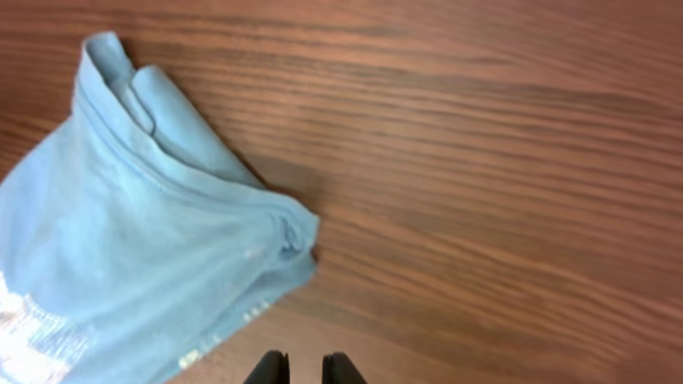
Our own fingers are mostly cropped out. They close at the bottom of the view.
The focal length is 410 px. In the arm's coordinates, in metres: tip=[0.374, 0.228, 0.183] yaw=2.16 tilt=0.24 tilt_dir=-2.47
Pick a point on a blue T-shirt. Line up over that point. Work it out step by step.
Blue T-shirt: pixel (129, 246)
Where the gripper would land: (310, 227)
Offset right in the picture ≈ -0.115 m
Offset up in the picture ≈ -0.011 m
Picture right, in the arm's axes = (cos(yaw), sin(yaw)) = (cos(2.16), sin(2.16)) = (-0.556, 0.831)
Picture up, in the arm's axes = (-sin(yaw), cos(yaw)) = (-0.831, -0.556)
Move = offset right · picture right + offset up · picture up = -0.115 · (-0.556, 0.831) + (-0.011) · (-0.831, -0.556) = (0.073, -0.089) m
Goal = tip + move = (0.374, 0.228) + (0.073, -0.089) = (0.447, 0.139) m
Length of the move = √(0.073² + (-0.089)²) = 0.115 m
Lined up already (within 0.02 m)? 0.115 ≥ 0.02, so no
